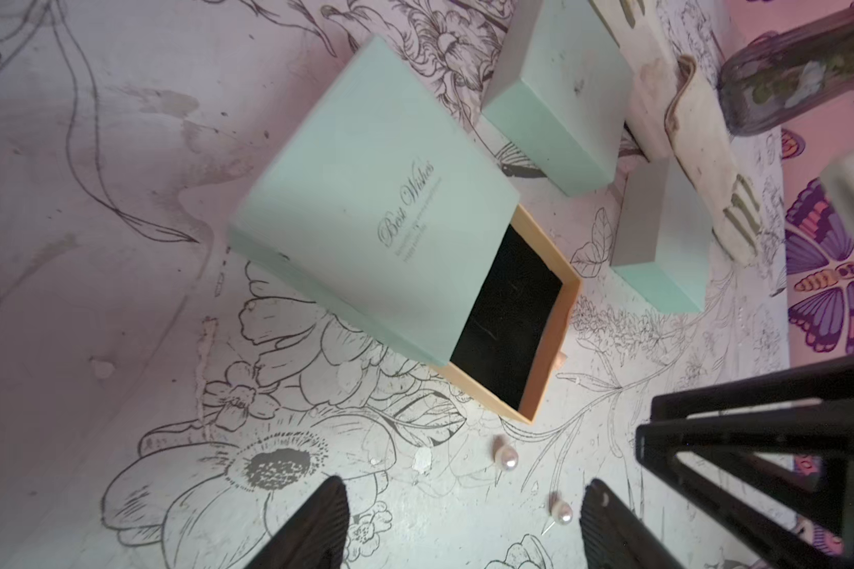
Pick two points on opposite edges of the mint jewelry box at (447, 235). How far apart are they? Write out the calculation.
Physical size: about 16.1 cm
Opposite edges: (293, 135), (568, 314)
Size in the image = sqrt((568 - 293)^2 + (314 - 135)^2) = 328 px
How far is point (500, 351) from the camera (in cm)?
18.6
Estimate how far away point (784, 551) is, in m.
0.120
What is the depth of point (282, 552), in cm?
6.9
